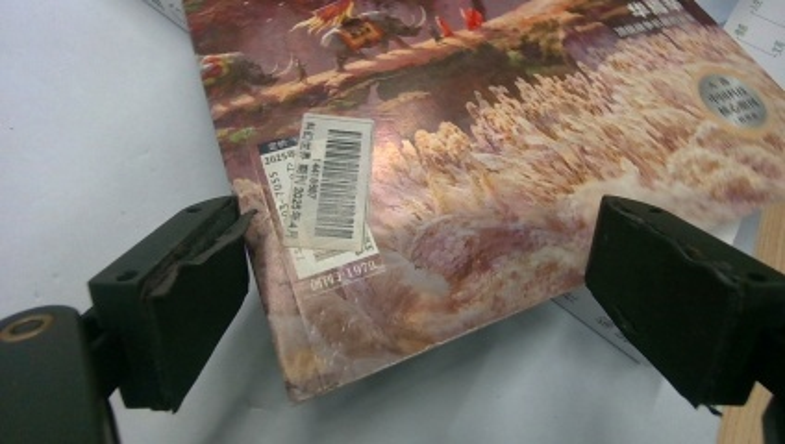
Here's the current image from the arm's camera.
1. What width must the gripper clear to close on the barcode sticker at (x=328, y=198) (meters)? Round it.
Maybe 0.02 meters.
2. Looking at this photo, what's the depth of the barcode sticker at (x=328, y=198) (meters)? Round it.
It's 0.10 meters away.
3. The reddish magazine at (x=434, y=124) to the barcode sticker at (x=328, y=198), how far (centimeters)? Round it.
Approximately 4 centimeters.
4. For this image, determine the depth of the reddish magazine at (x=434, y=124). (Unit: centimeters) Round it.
Maybe 11 centimeters.
